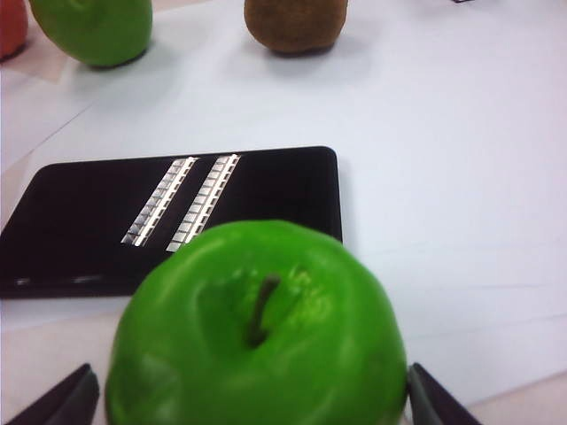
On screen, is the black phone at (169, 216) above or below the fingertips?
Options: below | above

above

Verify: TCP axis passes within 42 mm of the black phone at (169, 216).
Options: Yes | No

No

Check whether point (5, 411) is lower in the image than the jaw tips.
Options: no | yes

yes

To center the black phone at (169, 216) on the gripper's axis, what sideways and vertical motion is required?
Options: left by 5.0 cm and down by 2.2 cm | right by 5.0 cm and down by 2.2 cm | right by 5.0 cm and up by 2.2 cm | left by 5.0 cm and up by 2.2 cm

left by 5.0 cm and down by 2.2 cm

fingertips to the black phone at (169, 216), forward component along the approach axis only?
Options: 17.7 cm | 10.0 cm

10.0 cm

